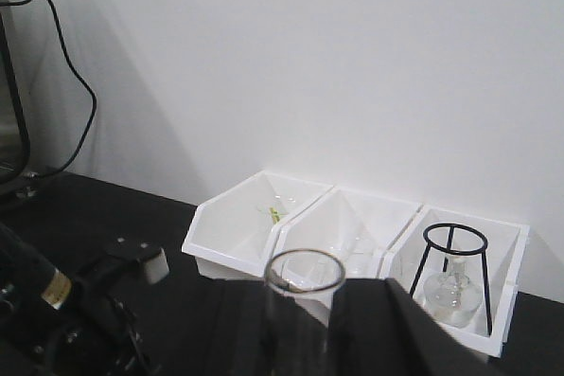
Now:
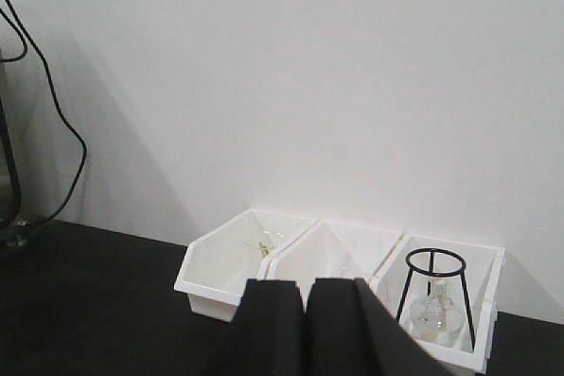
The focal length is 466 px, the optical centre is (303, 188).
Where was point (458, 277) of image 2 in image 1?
[479, 255]
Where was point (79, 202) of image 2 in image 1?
[89, 155]
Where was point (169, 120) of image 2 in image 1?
[181, 74]
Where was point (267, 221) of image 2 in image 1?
[279, 185]
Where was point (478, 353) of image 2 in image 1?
[495, 337]
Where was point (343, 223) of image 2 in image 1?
[359, 192]
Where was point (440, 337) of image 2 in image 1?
[454, 316]
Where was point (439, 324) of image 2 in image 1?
[454, 303]
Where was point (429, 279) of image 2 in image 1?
[446, 256]
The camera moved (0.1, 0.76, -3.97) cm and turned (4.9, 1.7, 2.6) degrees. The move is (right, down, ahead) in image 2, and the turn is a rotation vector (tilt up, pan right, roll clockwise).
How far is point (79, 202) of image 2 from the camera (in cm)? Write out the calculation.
Same point in image 1: (89, 155)
Lens distortion: small
With the camera's turn undone = (89, 155) rotated by (-4.9, -1.7, -2.6) degrees = (72, 205)
Parallax in x = 72 − 79 = -7 px, too small to triangulate
Depth ≈ 116.4 cm
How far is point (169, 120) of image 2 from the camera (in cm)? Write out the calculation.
Same point in image 1: (181, 74)
Lens distortion: small
With the camera's turn undone = (181, 74) rotated by (-4.9, -1.7, -2.6) degrees = (164, 121)
Parallax in x = 164 − 169 = -5 px, too small to triangulate
Depth ≈ 96.1 cm
